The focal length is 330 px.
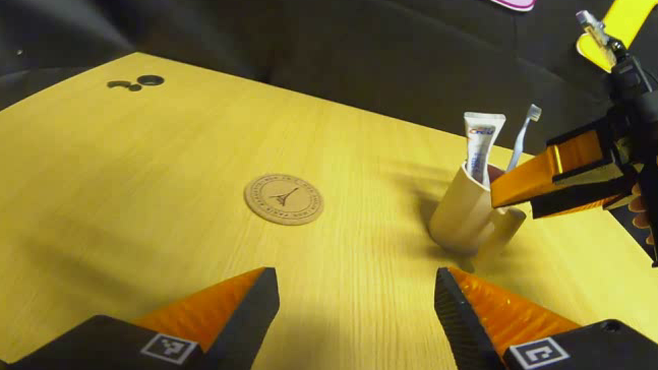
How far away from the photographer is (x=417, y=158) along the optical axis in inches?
20.89

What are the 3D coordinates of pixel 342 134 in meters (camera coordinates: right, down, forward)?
(0.021, -0.094, 0.533)

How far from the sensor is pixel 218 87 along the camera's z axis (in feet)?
1.78

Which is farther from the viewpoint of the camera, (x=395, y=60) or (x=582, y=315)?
(x=395, y=60)

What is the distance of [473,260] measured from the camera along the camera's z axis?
34.2 centimetres

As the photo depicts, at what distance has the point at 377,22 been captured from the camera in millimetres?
490

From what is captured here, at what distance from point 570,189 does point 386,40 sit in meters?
0.43

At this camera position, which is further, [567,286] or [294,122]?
[294,122]

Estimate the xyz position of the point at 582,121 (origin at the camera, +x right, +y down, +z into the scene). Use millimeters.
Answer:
(593, -144, 582)

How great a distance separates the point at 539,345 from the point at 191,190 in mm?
334

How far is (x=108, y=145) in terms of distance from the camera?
1.098ft

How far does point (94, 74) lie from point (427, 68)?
63.3 cm

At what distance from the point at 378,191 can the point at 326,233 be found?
0.402 ft

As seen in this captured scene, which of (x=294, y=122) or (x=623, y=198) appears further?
(x=294, y=122)

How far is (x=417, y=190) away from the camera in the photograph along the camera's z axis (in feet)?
1.49

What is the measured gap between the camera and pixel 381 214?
38.5 cm

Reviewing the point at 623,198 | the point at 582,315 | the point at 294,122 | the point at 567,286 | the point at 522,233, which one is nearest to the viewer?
the point at 623,198

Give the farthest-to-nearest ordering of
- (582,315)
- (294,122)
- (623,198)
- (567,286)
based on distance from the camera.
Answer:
(294,122)
(567,286)
(582,315)
(623,198)

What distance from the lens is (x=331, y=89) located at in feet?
1.99

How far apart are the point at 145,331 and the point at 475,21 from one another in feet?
2.04

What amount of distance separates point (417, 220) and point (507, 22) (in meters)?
0.44

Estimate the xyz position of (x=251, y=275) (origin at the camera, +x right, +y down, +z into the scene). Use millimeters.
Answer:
(-37, 50, 147)

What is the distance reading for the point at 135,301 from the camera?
0.21 metres
